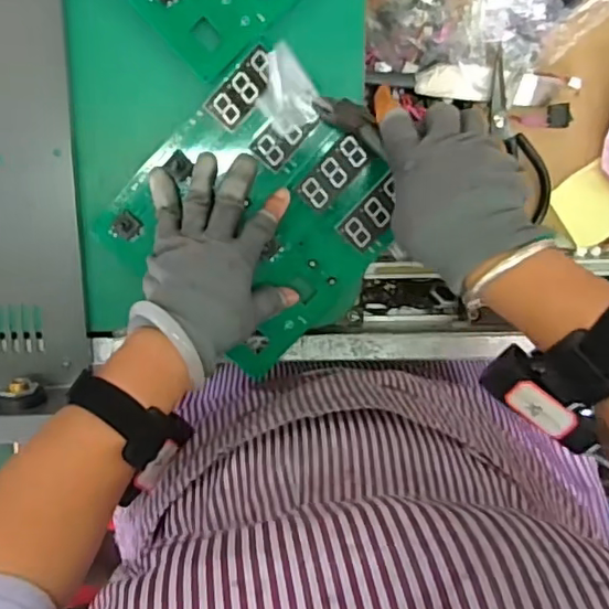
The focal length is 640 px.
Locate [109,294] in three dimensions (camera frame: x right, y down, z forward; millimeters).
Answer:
(-153, -9, 483)

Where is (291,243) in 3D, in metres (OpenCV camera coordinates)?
(-0.012, -0.048, 0.481)

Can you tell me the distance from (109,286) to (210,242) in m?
0.104

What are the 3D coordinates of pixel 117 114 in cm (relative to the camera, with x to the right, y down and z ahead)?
(-14.1, -14.3, 46.0)

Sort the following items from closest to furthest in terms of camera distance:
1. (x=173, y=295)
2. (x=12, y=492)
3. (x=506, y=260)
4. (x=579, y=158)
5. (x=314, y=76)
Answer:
1. (x=12, y=492)
2. (x=506, y=260)
3. (x=173, y=295)
4. (x=314, y=76)
5. (x=579, y=158)

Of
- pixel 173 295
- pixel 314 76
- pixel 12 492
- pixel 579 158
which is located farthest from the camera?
pixel 579 158

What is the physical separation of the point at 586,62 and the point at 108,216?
417 mm

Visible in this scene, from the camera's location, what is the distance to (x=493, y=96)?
0.531m

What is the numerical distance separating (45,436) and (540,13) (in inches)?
18.93

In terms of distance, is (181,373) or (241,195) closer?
(181,373)

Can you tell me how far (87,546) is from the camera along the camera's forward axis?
0.351m

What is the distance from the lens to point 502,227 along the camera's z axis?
0.374m

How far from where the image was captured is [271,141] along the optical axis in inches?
17.95

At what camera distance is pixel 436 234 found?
0.389 m

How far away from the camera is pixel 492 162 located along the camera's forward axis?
38.7cm

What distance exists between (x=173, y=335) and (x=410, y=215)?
6.52 inches

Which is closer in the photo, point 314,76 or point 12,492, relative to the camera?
point 12,492

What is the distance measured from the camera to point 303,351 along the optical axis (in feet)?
1.691

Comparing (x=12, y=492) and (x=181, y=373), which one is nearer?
(x=12, y=492)

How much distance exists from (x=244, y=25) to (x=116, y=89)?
104mm

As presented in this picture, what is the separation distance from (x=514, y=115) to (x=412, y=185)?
0.731ft

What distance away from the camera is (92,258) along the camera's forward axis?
1.566 ft

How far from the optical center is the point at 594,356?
34.9cm
